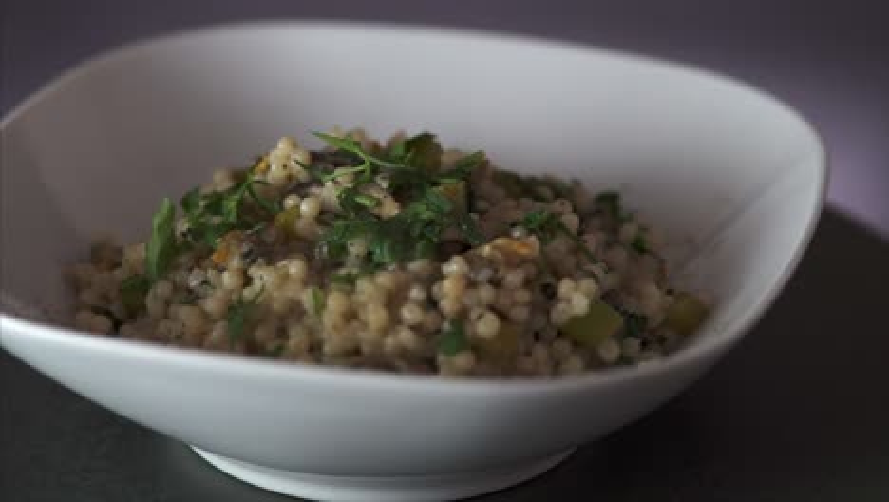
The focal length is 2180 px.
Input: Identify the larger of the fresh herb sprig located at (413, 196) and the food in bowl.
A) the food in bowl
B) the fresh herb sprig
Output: A)
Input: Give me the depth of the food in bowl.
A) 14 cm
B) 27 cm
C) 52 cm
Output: C)
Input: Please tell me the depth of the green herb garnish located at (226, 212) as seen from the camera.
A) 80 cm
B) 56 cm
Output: B)
